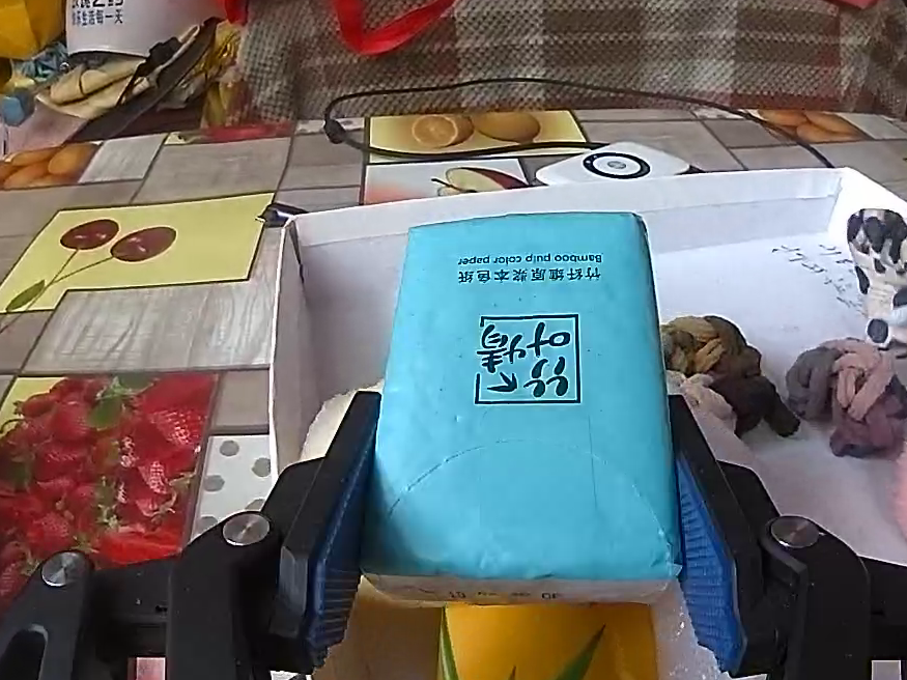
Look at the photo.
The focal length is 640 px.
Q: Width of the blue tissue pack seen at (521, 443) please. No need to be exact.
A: Around 46 mm, I'd say.
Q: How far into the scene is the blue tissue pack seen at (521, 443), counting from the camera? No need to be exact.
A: The blue tissue pack seen at (521, 443) sits about 94 mm away.
